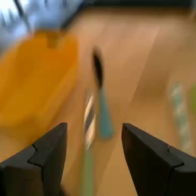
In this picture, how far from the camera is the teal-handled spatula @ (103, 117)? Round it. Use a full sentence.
The teal-handled spatula @ (103, 117) is at a depth of 0.30 m.

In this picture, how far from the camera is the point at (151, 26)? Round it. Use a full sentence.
The point at (151, 26) is at a depth of 0.46 m.

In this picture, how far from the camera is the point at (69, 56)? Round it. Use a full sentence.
The point at (69, 56) is at a depth of 0.36 m.

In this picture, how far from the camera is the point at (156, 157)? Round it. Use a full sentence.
The point at (156, 157) is at a depth of 0.07 m.

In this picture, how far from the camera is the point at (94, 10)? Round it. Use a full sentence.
The point at (94, 10) is at a depth of 0.56 m.

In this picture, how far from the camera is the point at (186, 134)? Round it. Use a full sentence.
The point at (186, 134) is at a depth of 0.27 m.

